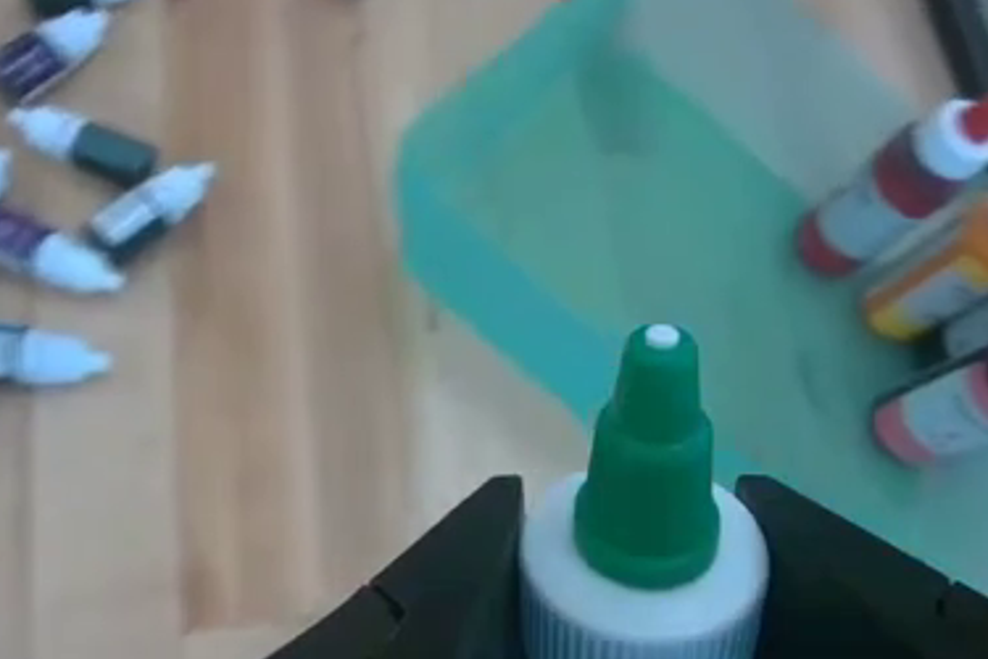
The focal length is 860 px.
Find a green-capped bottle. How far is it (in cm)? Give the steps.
Location: (644, 573)
Edges: (523, 574), (765, 578)
Size in pixels = sqrt((765 - 523)**2 + (578 - 574)**2) = 242 px
True size ~ 2.5 cm
Depth = focal length * true size / size in pixels = 860 * 2.5 / 242 = 8.9 cm
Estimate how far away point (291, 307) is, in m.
0.318
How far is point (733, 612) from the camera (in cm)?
8.4
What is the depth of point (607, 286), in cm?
36.0
